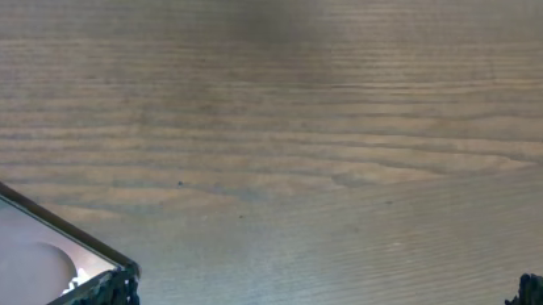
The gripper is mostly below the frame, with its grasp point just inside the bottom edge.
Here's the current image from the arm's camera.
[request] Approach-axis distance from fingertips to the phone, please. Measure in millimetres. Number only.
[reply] 152
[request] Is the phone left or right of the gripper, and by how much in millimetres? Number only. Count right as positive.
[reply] -223
